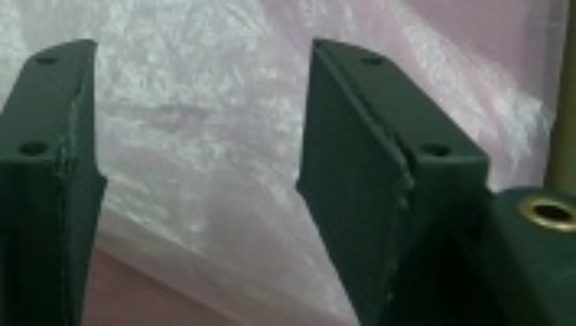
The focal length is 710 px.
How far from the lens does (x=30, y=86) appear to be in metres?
0.090

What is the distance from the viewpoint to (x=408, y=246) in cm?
8.4

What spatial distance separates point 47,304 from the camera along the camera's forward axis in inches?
3.17

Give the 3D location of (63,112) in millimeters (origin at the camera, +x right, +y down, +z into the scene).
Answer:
(-27, -6, 83)

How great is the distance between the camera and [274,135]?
0.570ft

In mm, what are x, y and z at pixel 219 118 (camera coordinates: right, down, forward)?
(-17, -11, 171)

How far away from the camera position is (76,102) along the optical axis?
88 mm

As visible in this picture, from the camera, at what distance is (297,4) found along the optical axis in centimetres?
18.6

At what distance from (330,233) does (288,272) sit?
6.0 centimetres

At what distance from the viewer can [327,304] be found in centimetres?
16.3

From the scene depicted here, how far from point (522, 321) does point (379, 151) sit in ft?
0.083

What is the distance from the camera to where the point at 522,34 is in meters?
0.201

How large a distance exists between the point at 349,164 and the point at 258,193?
0.239ft

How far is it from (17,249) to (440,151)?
1.92 inches

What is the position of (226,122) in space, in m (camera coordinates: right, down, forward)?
(-0.015, -0.010, 0.171)

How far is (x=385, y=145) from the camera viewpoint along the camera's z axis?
85 mm
